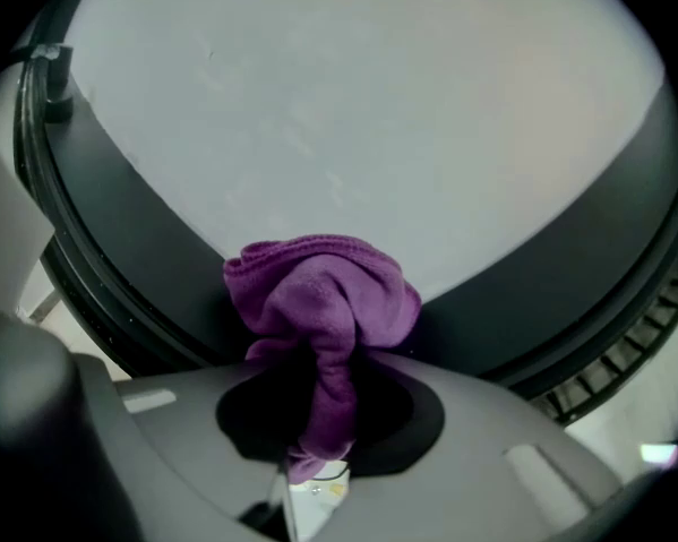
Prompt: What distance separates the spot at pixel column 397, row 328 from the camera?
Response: 10cm.

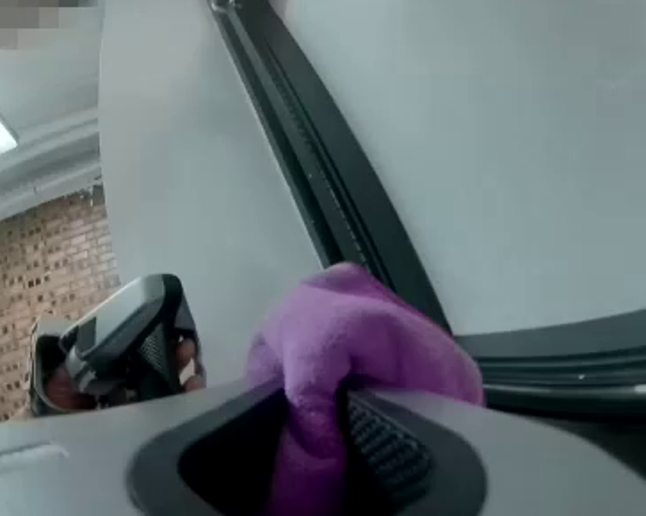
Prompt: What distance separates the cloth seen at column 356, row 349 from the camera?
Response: 10cm.

